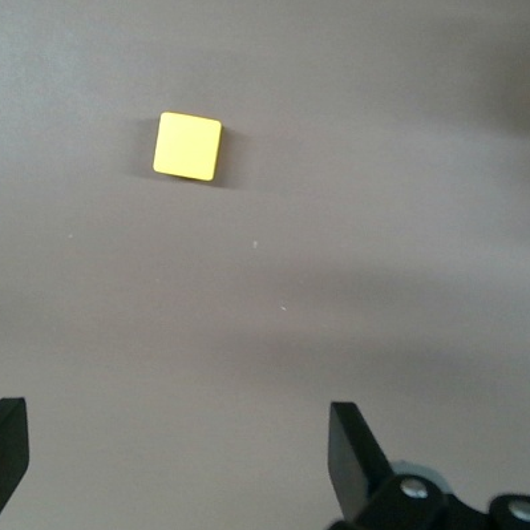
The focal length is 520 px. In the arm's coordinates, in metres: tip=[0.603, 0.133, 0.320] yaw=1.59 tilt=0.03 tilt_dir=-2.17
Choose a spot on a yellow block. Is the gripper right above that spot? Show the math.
Yellow block: pixel (189, 138)
Going straight down, the gripper lands at: (211, 258)
Offset right in the picture: about -0.016 m
Offset up in the picture: about 0.107 m
Picture right, in the arm's axes = (cos(yaw), sin(yaw)) = (cos(1.59), sin(1.59)) = (-0.019, 1.000)
Picture up, in the arm's axes = (-sin(yaw), cos(yaw)) = (-1.000, -0.019)
Move = offset right * picture right + offset up * picture up = -0.016 * (-0.019, 1.000) + 0.107 * (-1.000, -0.019) = (-0.107, -0.018) m
New position = tip + move = (0.603, 0.133) + (-0.107, -0.018) = (0.496, 0.115) m
Length of the move = sqrt((-0.107)^2 + (-0.018)^2) = 0.109 m
Lined up (within 0.02 m)? 0.109 >= 0.02, so no
